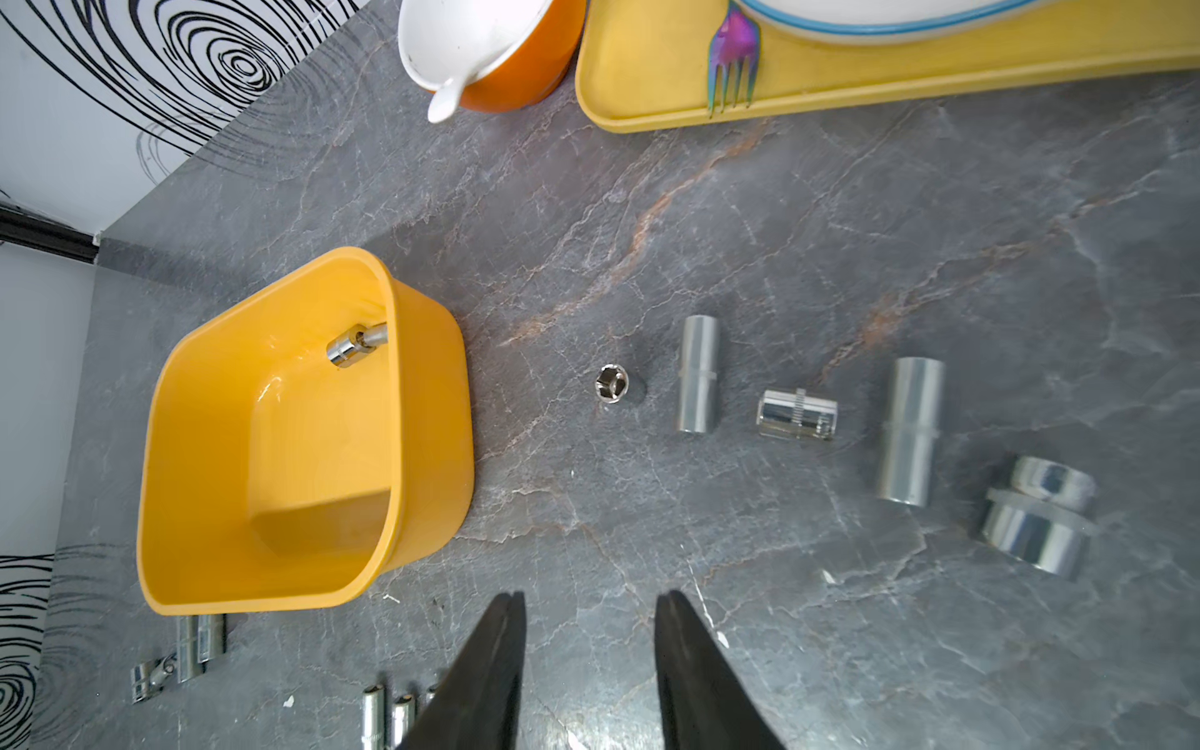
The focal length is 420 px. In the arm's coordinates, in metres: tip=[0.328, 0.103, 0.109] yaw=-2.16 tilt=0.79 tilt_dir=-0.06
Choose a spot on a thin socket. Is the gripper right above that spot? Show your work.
Thin socket: at (702, 329)
Going straight down, the gripper lands at: (696, 543)
Gap right in the image ≈ 0.010 m
Gap up in the image ≈ 0.085 m
Image right, in the arm's axes = (cos(yaw), sin(yaw)) = (cos(-2.16), sin(-2.16)) = (-0.556, -0.831)
Image up, in the arm's axes = (-sin(yaw), cos(yaw)) = (0.831, -0.556)
Move = gap right × image right + gap up × image up = 0.010 × (-0.556, -0.831) + 0.085 × (0.831, -0.556) = (0.065, -0.056) m
New position = tip + move = (0.328, 0.103) + (0.065, -0.056) = (0.393, 0.047) m
Length of the move = √(0.065² + (-0.056)²) = 0.086 m
Lined up (within 0.02 m)? 0.086 ≥ 0.02, so no
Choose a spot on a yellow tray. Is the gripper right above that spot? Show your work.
Yellow tray: at (644, 53)
Going straight down, the gripper lands at: (696, 543)
Gap right in the image ≈ -0.015 m
Gap up in the image ≈ 0.237 m
Image right, in the arm's axes = (cos(yaw), sin(yaw)) = (cos(-2.16), sin(-2.16)) = (-0.556, -0.831)
Image up, in the arm's axes = (-sin(yaw), cos(yaw)) = (0.831, -0.556)
Move = gap right × image right + gap up × image up = -0.015 × (-0.556, -0.831) + 0.237 × (0.831, -0.556) = (0.205, -0.119) m
New position = tip + move = (0.328, 0.103) + (0.205, -0.119) = (0.533, -0.016) m
Length of the move = √(0.205² + (-0.119)²) = 0.237 m
Lined up (within 0.02 m)? 0.237 ≥ 0.02, so no
